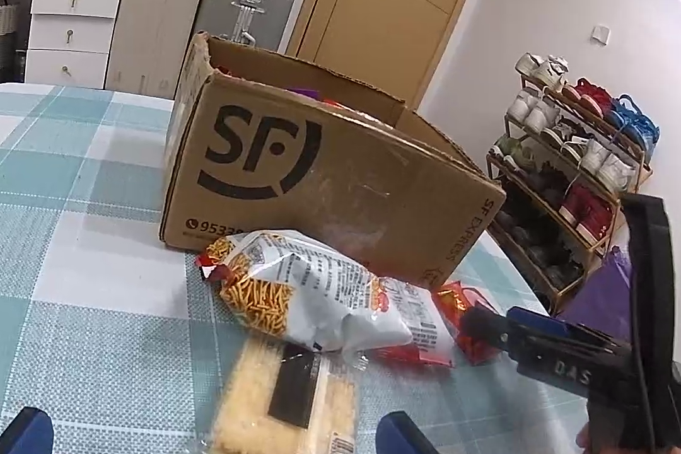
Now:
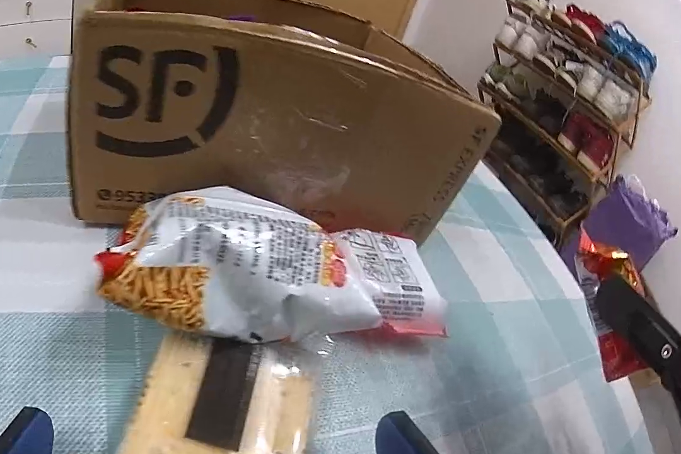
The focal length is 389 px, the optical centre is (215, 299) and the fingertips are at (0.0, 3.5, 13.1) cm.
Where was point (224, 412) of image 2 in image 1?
[295, 400]
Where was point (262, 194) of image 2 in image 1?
[320, 240]
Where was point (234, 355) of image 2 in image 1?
[299, 360]
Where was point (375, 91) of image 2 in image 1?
[414, 168]
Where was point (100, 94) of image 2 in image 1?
[212, 141]
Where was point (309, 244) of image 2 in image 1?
[362, 280]
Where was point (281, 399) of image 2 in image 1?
[334, 396]
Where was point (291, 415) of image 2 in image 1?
[342, 409]
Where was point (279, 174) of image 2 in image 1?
[333, 226]
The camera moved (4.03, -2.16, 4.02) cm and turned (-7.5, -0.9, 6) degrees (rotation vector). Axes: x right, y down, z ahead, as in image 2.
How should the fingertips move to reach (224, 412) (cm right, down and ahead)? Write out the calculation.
Match in image 1: (295, 400)
Lens distortion: small
With the camera's turn undone = (295, 400) rotated by (7.5, 0.9, -6) degrees = (307, 339)
Shift in x = 307 - 224 = 83 px
Pixels from centre = 307 - 215 = 92 px
Depth = (focal length * move right - pixels from centre * move ahead) / shift = (389 * 4.03 - 92 * 4.02) / 83 = (1567.67 - 369.84) / 83 = 1197.83 / 83 = 14.4 cm
Right of the camera ~ 0.3 cm
Down from the camera ~ 4.4 cm
Offset = (right, down, depth) - fingertips = (0.3, 4.4, 14.4) - (0.0, 3.5, 13.1) = (0.3, 0.9, 1.3) cm
Would the fingertips close on that exact spot? maybe
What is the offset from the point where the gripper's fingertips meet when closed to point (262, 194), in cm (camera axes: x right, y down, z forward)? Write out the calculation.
Match in image 1: (320, 240)
Lens distortion: small
With the camera's turn undone = (320, 240) rotated by (7.5, 0.9, -6) degrees = (320, 175)
Shift in x = 320 - 262 = 58 px
Pixels from centre = 320 - 215 = 105 px
Depth = (focal length * move right - pixels from centre * move ahead) / shift = (389 * 4.03 - 105 * 4.02) / 58 = (1567.67 - 422.1) / 58 = 1145.57 / 58 = 19.8 cm
Right of the camera ~ 2.5 cm
Down from the camera ~ -5.5 cm
Offset = (right, down, depth) - fingertips = (2.5, -5.5, 19.8) - (0.0, 3.5, 13.1) = (2.5, -9.0, 6.7) cm
Would the fingertips close on that exact spot? no
